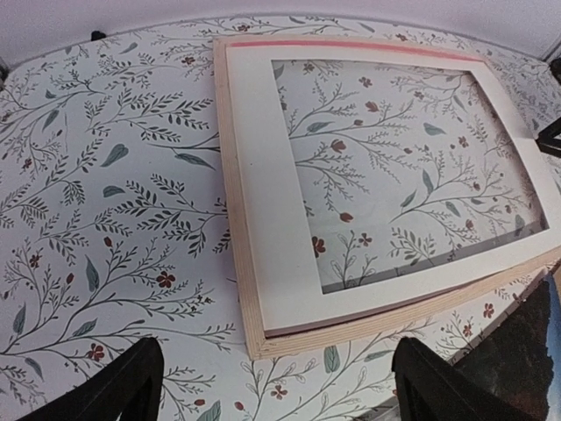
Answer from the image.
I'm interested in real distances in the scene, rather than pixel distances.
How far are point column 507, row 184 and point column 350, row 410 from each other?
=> 0.32 metres
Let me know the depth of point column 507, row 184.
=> 0.30 metres
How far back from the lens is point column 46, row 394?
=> 0.17 metres
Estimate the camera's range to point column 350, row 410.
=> 0.20 metres
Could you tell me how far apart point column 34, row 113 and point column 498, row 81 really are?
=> 0.69 metres
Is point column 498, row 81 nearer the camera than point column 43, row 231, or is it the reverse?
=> Point column 43, row 231
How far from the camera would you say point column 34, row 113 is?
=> 0.27 metres
